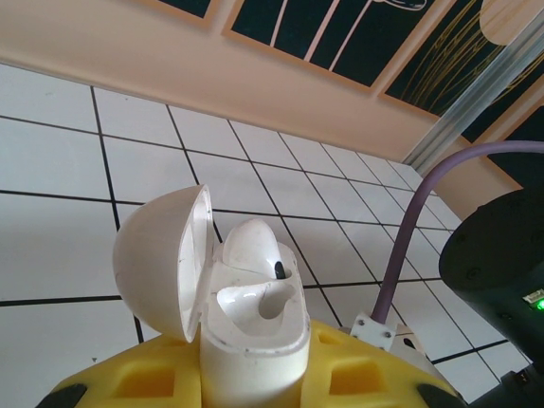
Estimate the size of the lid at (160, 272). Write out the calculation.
Real size ≈ 2.8 cm
Edges: (154, 328), (169, 193)
Apparent size = √((169 - 154)² + (328 - 193)²) = 136 px
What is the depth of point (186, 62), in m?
0.53
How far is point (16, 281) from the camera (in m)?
0.25
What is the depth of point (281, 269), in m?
0.09
